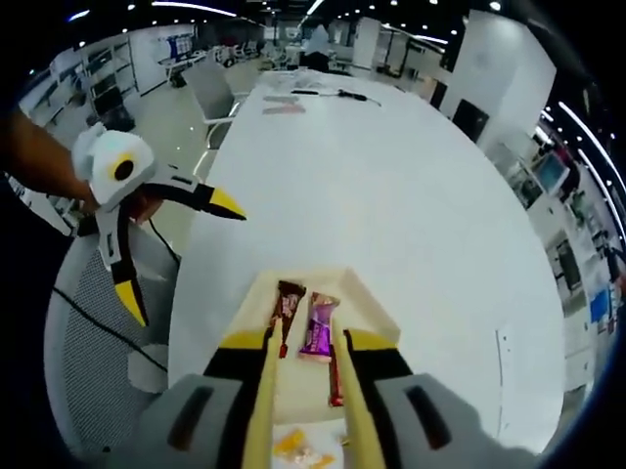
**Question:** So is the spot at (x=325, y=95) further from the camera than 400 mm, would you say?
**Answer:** Yep.

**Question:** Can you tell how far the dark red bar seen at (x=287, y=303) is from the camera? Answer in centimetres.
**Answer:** About 24.9 cm.

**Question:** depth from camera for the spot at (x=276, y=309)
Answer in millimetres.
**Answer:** About 244 mm.

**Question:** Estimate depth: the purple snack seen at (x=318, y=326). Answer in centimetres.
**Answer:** About 23.3 cm.

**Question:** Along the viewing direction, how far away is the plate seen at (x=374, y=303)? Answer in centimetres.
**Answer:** About 24.7 cm.

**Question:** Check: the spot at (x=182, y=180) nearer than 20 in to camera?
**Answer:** Yep.

